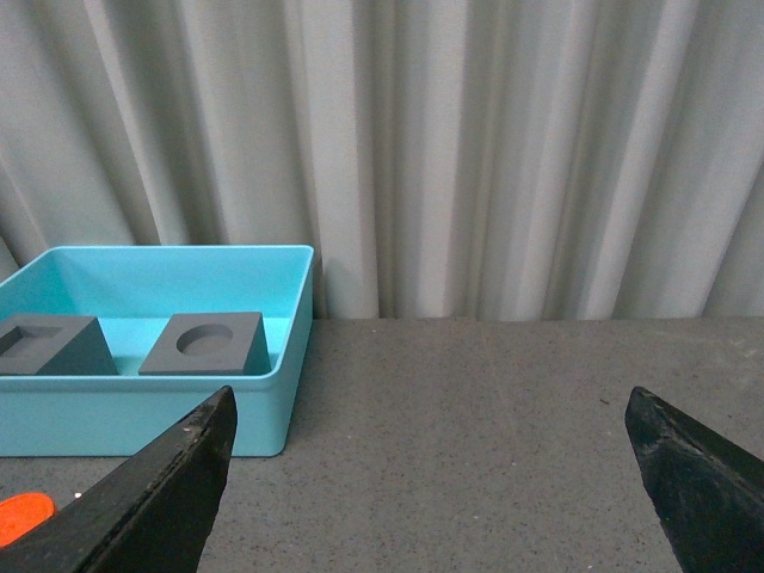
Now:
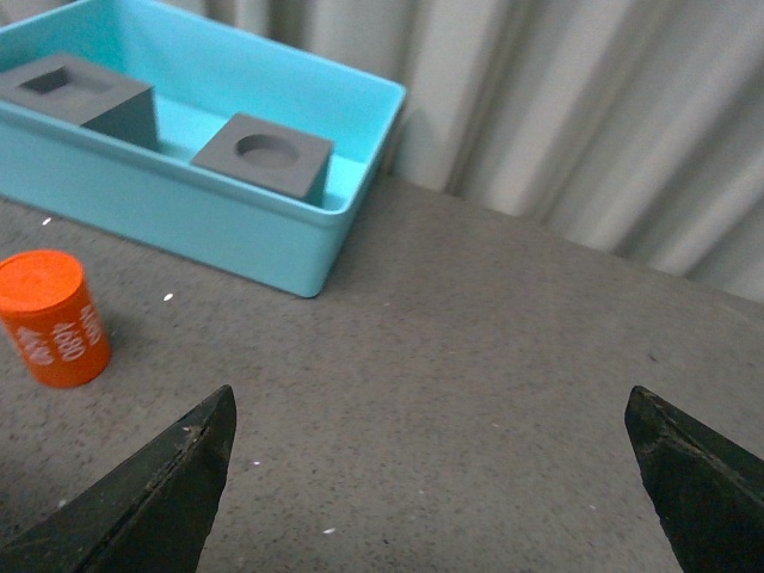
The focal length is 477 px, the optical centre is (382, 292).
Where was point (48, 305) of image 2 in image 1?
hidden
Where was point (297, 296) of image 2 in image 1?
[265, 457]
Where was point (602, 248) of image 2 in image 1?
[531, 318]
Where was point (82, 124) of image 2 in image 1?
[38, 371]
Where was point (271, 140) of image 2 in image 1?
[206, 328]
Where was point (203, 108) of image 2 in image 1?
[149, 315]
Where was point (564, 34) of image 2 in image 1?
[422, 167]
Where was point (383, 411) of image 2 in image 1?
[367, 540]
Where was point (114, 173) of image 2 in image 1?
[72, 403]
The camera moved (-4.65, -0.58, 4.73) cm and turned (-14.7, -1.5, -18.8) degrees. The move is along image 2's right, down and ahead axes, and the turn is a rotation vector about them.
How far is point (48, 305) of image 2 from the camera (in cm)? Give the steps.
Match in image 1: hidden, so can't triangulate
Depth by eye ≈ 24.7 cm
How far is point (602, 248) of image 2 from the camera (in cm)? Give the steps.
Match in image 1: (531, 318)
Lens distortion: small
Corrected for the turn = (531, 318) rotated by (14.7, 1.5, 18.8) degrees = (549, 246)
Parallax in x = 549 - 602 = -53 px
Pixels from centre = 549 - 382 = 167 px
Depth = (focal length * move right - pixels from centre * move ahead) / parallax = (477 * (-4.65) - 167 * 4.73) / (-53) = (-2218.05 - 789.91) / (-53) = -3007.96 / (-53) = 56.8 cm
